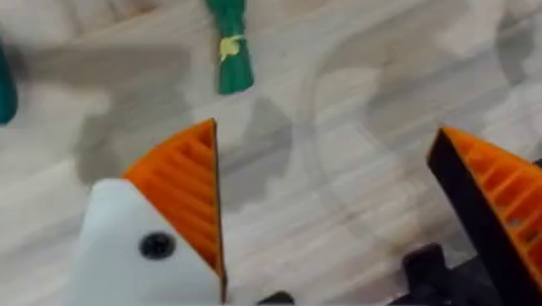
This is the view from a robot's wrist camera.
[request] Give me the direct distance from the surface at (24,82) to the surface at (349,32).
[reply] approximately 304 mm
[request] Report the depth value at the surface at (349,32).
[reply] approximately 464 mm
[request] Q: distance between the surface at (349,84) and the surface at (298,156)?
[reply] approximately 89 mm
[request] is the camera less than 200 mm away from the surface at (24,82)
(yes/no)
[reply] no
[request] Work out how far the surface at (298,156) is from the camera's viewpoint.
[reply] approximately 446 mm
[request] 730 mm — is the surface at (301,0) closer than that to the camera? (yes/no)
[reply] yes
